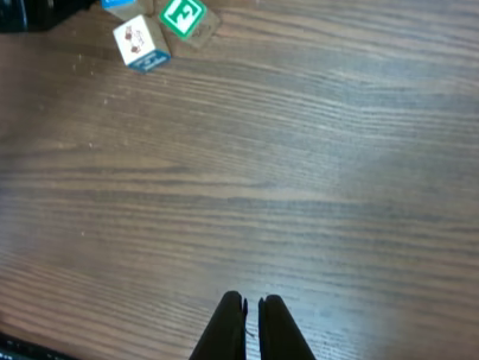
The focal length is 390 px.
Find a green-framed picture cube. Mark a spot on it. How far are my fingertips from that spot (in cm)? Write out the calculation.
Where the fingertips would meet: at (261, 314), depth ~ 9.5 cm
Green-framed picture cube: at (187, 18), depth ~ 29.0 cm
Forward = object depth - fingertip depth = 29.0 - 9.5 = 19.5 cm
Right of the fingertips ~ -5.6 cm
Down from the fingertips ~ -15.1 cm
Total distance = sqrt(forward**2 + right**2 + down**2) = sqrt(19.5**2 + (-5.6)**2 + (-15.1)**2) = 25.3 cm
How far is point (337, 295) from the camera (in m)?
0.306
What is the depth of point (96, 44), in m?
0.344
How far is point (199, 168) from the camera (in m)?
0.328
